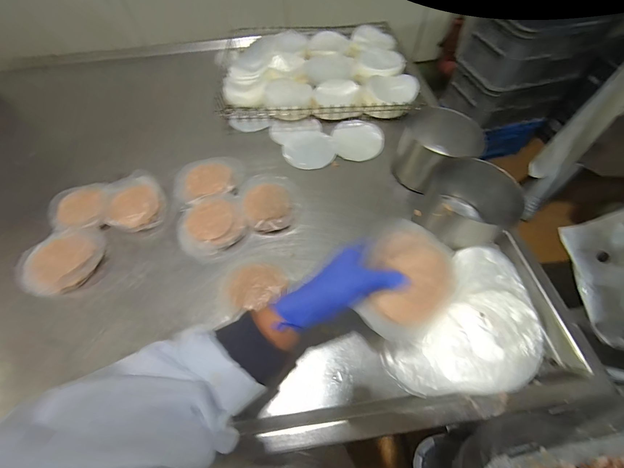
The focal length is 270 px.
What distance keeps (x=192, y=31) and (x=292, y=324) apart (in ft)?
6.561

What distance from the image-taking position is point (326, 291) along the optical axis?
0.999 ft

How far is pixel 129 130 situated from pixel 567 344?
128.6 cm

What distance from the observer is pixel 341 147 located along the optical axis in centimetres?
63.6

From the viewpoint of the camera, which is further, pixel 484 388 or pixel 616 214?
pixel 616 214

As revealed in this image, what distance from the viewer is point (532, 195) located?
1.367 meters

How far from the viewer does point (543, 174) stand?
1279mm

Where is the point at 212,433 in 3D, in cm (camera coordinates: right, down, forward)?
(-9.5, 18.9, 25.9)

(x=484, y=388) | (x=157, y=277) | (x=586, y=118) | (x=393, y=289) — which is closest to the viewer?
(x=393, y=289)

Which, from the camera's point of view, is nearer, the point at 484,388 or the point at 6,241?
the point at 484,388

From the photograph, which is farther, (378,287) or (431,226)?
(431,226)

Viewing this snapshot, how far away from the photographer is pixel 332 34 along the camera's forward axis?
2.749 feet

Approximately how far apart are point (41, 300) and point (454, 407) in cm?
67.9

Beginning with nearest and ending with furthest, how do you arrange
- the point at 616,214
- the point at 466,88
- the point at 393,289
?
the point at 393,289 → the point at 616,214 → the point at 466,88

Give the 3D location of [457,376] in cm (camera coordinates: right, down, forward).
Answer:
(20.7, 20.3, 38.9)

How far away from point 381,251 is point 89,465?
27.5cm

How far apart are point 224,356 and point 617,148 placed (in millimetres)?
1864

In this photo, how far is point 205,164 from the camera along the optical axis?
571 mm

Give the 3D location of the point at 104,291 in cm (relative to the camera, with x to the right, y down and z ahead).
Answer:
(-36.1, 10.0, 47.6)

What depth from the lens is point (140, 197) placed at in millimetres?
553

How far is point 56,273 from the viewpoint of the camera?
1.532 ft

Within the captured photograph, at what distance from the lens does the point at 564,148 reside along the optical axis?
1.192 m

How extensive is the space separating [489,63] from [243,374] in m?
1.626
